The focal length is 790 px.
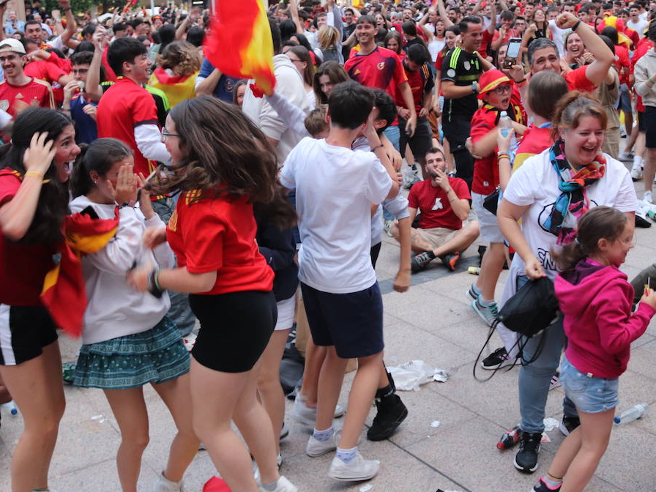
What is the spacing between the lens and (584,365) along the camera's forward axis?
3167 mm

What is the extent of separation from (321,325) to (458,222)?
3.36m

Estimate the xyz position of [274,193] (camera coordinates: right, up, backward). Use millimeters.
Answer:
(-198, 196, -2933)

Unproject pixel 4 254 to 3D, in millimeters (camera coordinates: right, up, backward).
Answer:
(-1177, -30, -2846)

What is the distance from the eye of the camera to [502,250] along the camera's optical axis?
5.17 meters

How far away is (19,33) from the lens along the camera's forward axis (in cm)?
1267

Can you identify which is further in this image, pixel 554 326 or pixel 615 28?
pixel 615 28

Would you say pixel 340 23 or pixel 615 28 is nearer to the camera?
pixel 615 28

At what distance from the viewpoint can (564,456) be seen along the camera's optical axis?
333 cm

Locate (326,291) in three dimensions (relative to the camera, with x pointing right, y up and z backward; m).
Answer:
(-0.01, -0.20, -3.50)

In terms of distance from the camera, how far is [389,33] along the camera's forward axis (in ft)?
30.7

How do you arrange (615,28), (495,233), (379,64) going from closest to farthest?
1. (495,233)
2. (379,64)
3. (615,28)

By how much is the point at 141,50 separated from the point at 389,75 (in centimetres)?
309

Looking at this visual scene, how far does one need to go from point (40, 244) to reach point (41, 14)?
17.9 meters

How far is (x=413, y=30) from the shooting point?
9749 millimetres

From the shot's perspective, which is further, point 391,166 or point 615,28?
point 615,28

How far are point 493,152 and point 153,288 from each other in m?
3.21

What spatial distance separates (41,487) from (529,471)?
2136 millimetres

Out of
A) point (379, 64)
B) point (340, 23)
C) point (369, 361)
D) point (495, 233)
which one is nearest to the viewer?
point (369, 361)

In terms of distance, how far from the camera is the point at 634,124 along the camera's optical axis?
10005 mm

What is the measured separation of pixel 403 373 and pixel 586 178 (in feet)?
5.64

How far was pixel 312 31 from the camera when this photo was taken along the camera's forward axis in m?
13.9

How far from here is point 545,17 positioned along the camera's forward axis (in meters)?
12.6
